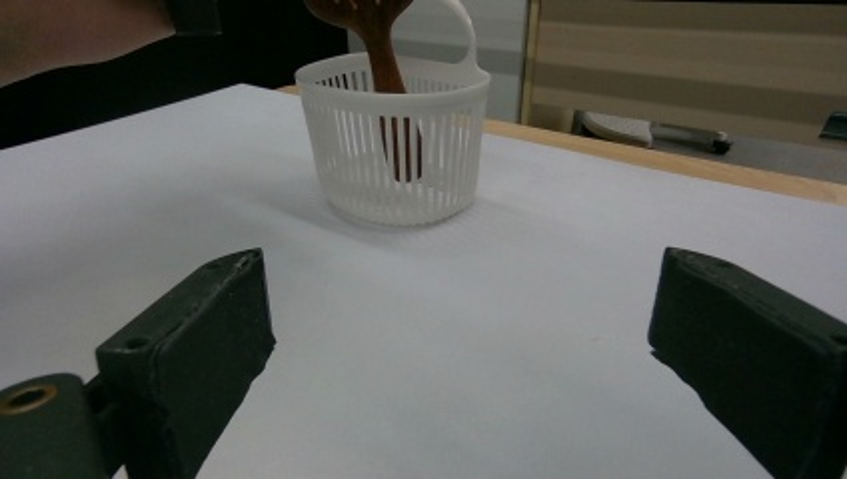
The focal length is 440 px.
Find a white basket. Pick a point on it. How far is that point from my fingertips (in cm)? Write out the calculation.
Where the fingertips would meet: at (456, 264), depth ≈ 11.2 cm
White basket: at (350, 112), depth ≈ 26.7 cm
Forward = object depth - fingertip depth = 26.7 - 11.2 = 15.5 cm
Right of the fingertips ≈ -5.3 cm
Down from the fingertips ≈ -8.4 cm
Straight-line distance = sqrt(forward^2 + right^2 + down^2) = sqrt(15.5^2 + (-5.3)^2 + (-8.4)^2) = 18.4 cm
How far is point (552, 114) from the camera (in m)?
1.696
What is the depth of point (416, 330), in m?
0.226
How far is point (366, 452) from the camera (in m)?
0.172
